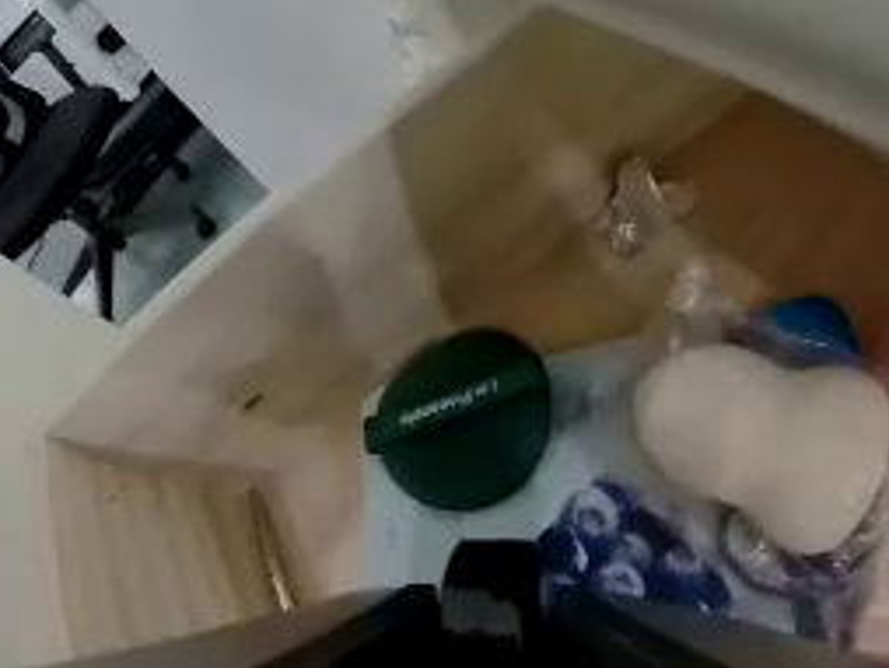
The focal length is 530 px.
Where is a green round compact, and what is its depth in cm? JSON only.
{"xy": [467, 417], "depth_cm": 14.0}
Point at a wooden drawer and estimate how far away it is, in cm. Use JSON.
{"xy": [194, 379], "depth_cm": 13.5}
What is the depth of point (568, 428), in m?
0.140
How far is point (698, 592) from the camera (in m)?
0.115
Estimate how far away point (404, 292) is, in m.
0.154
